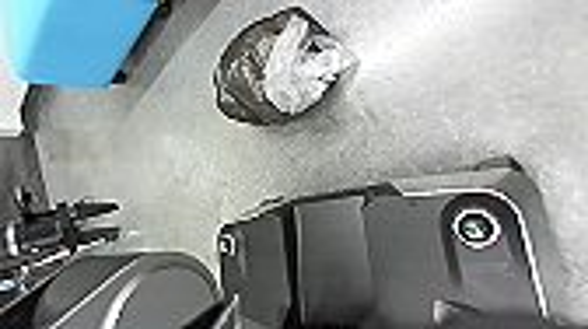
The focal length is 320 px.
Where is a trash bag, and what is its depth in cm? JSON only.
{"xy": [243, 82], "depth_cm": 75.3}
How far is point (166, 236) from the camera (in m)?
1.443
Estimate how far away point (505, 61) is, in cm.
64.3
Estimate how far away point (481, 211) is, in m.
0.432
